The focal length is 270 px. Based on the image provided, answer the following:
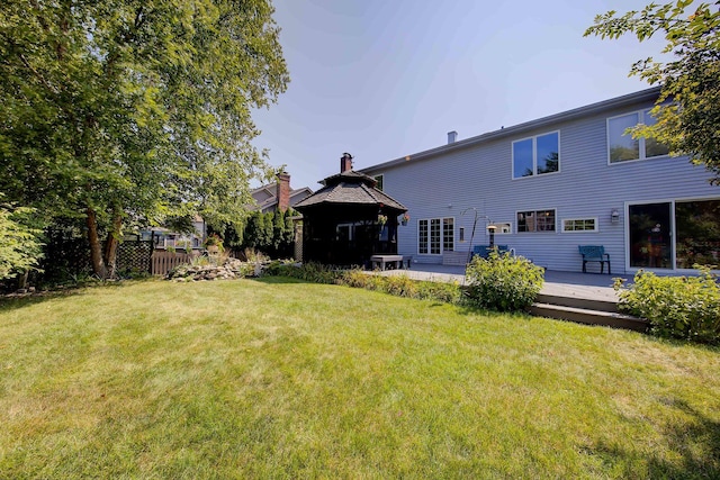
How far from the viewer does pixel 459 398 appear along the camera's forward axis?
2.39 m

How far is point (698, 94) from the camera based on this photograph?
3.10 m

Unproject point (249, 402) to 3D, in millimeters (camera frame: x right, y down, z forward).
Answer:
(-960, 1414, 2297)

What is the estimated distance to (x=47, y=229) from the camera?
705 cm

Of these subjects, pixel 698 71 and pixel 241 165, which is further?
pixel 241 165

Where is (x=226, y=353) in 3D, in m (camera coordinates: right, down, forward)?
(-1.62, 1.38, 3.23)

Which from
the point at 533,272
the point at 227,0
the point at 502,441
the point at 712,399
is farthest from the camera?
the point at 227,0

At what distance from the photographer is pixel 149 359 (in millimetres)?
3070

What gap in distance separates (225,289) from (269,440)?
6.06 metres

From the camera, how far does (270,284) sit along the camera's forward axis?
310 inches

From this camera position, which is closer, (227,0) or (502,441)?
(502,441)

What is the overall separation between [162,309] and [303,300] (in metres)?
2.61

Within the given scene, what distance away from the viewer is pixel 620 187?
8.98 metres

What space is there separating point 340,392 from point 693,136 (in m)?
5.00

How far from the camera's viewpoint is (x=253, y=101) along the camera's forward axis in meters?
11.7

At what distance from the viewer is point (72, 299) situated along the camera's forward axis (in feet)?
18.3

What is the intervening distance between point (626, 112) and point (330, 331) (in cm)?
1178

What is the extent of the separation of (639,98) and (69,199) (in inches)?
619

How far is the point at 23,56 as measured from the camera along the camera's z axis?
18.2 ft

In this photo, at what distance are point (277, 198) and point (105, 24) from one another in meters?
15.2

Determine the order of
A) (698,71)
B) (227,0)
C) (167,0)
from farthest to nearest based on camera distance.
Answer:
(227,0) → (167,0) → (698,71)

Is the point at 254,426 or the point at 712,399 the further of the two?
the point at 712,399

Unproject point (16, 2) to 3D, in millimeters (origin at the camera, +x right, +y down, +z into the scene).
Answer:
(-6828, -4716, 5266)
